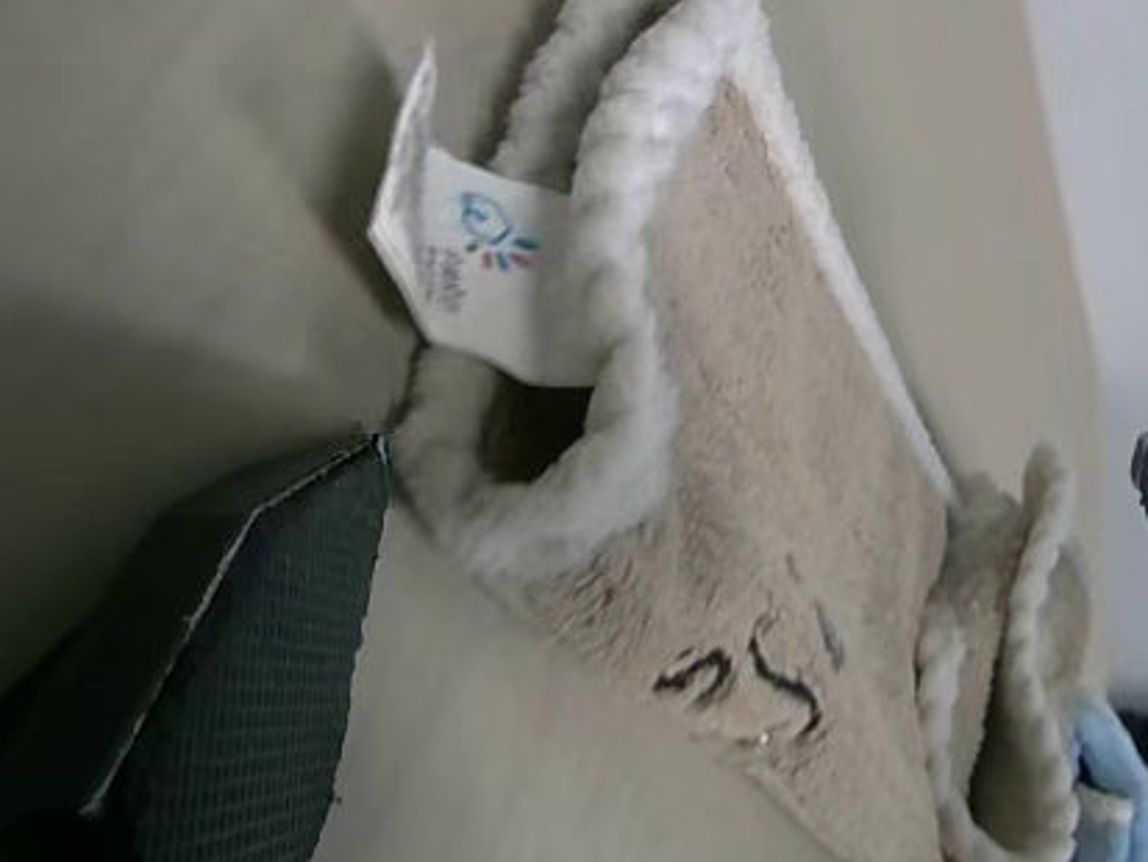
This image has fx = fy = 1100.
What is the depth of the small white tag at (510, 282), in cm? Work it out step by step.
Real span ≈ 2.8 cm
Endpoints: (390, 148), (590, 372)
Span in the image = √((590 − 390)² + (372 − 148)²) = 300 px
Depth = focal length × real span / span in the image = 1100 × 2.8 / 300 = 10.3 cm
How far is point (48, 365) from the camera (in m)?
0.073
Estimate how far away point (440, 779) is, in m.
0.106
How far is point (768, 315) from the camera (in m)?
0.157
